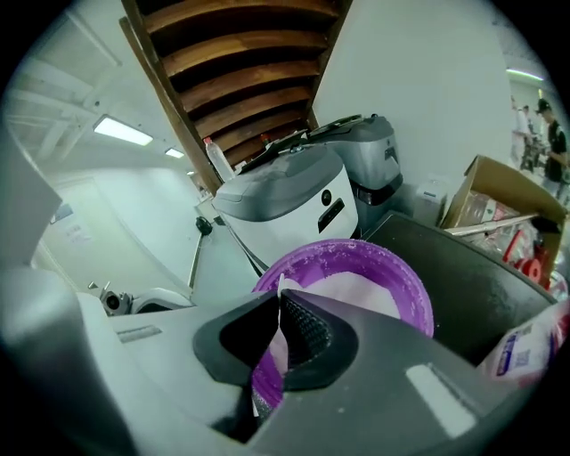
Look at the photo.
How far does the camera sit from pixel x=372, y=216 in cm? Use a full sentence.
The distance between the lens and pixel x=372, y=216 is 79.3 cm.
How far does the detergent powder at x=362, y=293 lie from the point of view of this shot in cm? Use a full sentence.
The camera is separated from the detergent powder at x=362, y=293 by 14.6 cm.
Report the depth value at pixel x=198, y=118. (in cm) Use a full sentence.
The distance from the camera to pixel x=198, y=118 is 76.9 cm.
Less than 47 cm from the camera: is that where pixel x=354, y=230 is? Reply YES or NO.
NO
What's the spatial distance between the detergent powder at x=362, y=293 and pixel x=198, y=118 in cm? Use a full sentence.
Between the detergent powder at x=362, y=293 and pixel x=198, y=118, the distance is 132.7 cm.
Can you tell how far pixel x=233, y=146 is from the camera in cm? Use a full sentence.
Seen from the camera, pixel x=233, y=146 lies at a depth of 120.7 cm.
